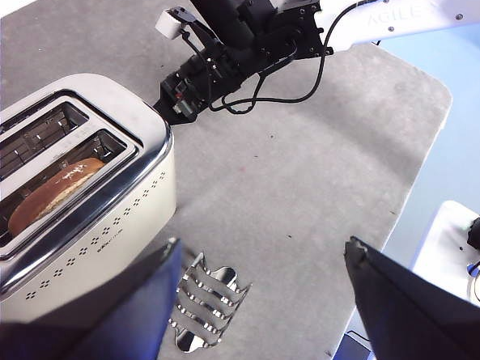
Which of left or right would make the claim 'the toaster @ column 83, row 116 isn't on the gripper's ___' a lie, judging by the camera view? Left
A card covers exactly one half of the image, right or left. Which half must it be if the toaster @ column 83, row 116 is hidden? Left
